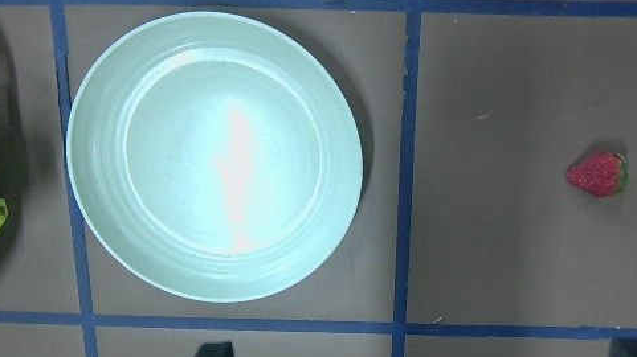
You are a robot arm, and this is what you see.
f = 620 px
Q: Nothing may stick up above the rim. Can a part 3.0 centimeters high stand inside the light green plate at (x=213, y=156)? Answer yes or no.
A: No
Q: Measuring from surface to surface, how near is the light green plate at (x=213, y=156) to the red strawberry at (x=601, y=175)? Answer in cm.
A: 14.1 centimeters
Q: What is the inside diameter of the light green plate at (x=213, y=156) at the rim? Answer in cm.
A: 18.4 centimeters
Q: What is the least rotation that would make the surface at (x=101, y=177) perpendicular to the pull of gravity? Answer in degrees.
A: 29°
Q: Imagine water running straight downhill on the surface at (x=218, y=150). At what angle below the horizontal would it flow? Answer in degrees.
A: 1°
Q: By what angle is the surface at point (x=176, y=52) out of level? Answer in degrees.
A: 23°
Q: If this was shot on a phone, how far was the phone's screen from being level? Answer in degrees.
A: 14°
